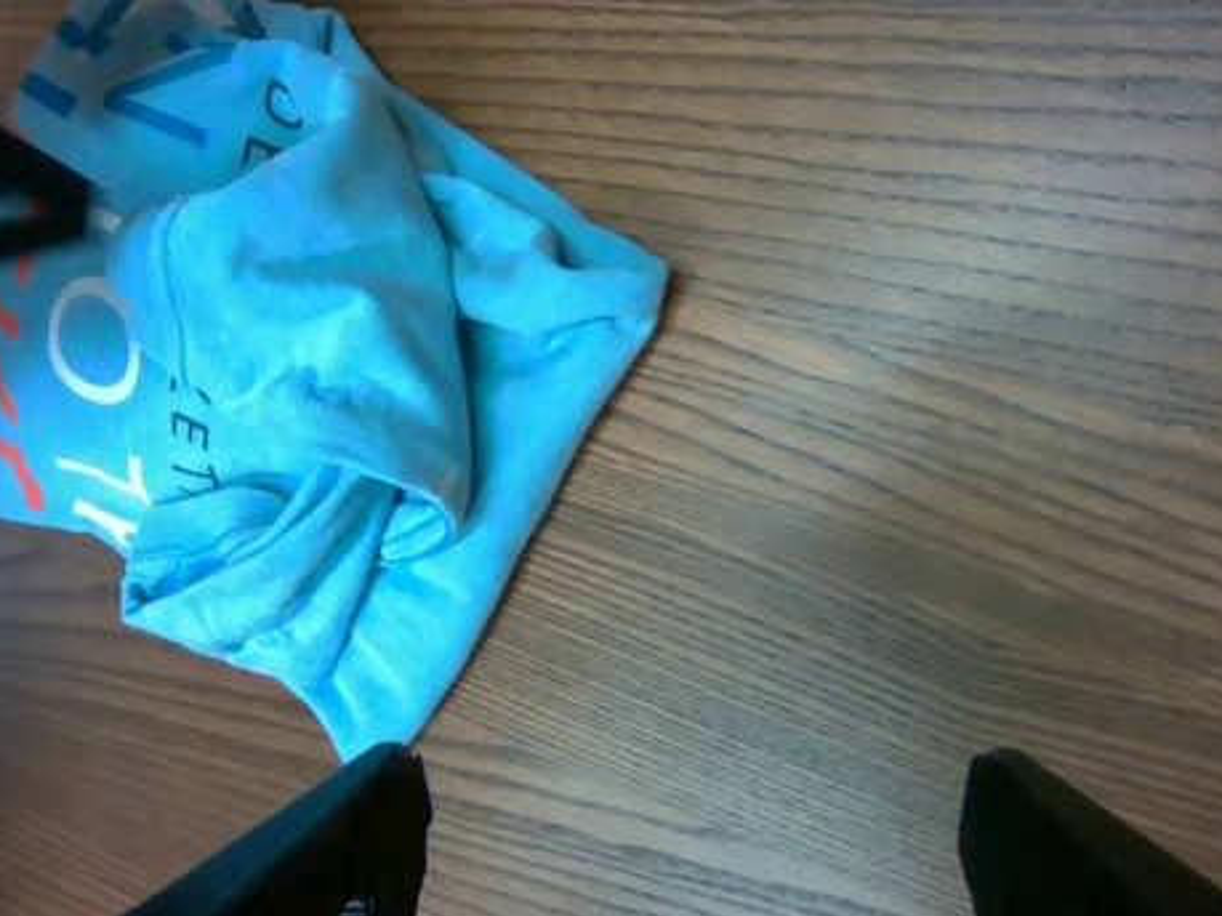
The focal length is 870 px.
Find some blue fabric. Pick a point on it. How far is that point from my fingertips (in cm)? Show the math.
Where the fingertips would meet: at (690, 792), depth ~ 9.5 cm
Blue fabric: at (283, 384), depth ~ 23.7 cm
Ahead = object depth - fingertip depth = 23.7 - 9.5 = 14.2 cm
Right of the fingertips ~ -11.3 cm
Down from the fingertips ~ -6.0 cm
Total distance = sqrt(ahead**2 + right**2 + down**2) = sqrt(14.2**2 + (-11.3)**2 + (-6.0)**2) = 19.1 cm
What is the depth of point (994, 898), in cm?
8.7
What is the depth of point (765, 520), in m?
0.27
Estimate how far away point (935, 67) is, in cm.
24.0
